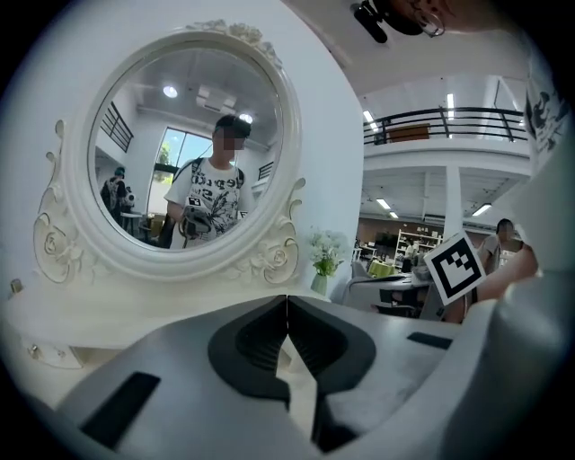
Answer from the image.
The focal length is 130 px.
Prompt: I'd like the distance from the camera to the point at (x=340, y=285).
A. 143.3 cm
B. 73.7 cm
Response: B.

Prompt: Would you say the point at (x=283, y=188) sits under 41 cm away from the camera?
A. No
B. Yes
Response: B.

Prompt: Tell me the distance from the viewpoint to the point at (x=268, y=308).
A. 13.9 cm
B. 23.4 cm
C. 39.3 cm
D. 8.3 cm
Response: D.

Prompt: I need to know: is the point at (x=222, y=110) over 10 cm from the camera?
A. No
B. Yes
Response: B.

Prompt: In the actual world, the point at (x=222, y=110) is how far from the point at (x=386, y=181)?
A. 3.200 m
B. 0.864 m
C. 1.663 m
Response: A.

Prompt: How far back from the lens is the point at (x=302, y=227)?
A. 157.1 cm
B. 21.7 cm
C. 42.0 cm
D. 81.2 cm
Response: C.

